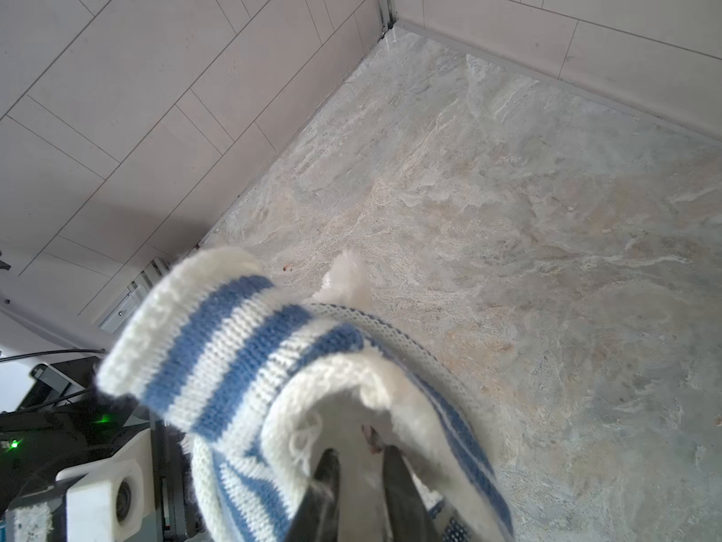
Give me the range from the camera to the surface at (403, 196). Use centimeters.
55.1
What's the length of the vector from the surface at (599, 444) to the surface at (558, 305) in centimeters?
16.3
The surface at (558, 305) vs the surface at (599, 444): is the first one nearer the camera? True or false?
false
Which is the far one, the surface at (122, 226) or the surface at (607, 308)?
surface at (122, 226)
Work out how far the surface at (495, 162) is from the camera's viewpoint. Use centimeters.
52.4
